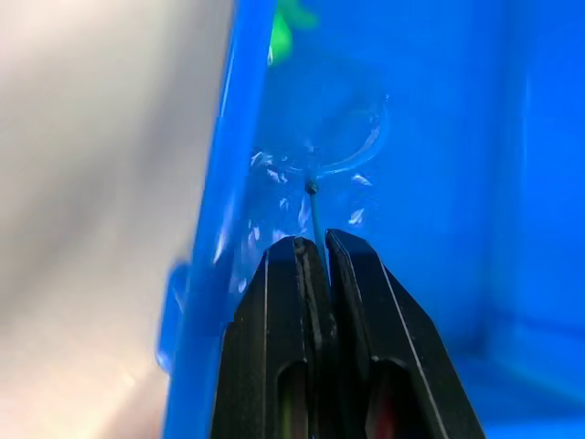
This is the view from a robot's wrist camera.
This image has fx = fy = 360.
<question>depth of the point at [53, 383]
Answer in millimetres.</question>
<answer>153</answer>
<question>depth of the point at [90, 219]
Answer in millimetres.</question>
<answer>162</answer>
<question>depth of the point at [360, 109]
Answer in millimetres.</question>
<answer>183</answer>
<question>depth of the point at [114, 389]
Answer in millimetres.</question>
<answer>161</answer>
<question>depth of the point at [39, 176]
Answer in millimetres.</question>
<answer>156</answer>
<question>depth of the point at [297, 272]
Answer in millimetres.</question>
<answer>71</answer>
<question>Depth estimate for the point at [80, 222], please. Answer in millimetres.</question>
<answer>161</answer>
